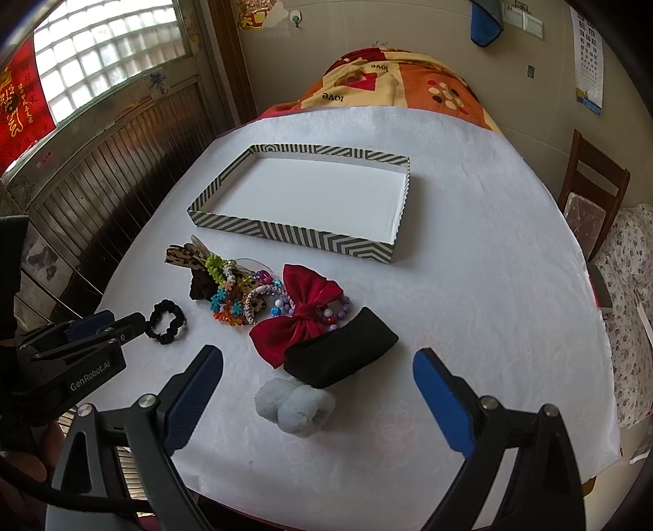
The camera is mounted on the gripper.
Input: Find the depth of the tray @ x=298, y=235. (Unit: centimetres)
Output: 31.9 cm.
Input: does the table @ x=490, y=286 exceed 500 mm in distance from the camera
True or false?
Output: False.
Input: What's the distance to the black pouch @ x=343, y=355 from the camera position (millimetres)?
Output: 200 mm.
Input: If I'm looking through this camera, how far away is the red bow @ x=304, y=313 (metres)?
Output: 0.252 m.
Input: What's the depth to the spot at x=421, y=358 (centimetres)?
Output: 10.2 cm.
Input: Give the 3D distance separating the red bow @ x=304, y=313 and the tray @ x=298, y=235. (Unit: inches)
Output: 4.5 in.
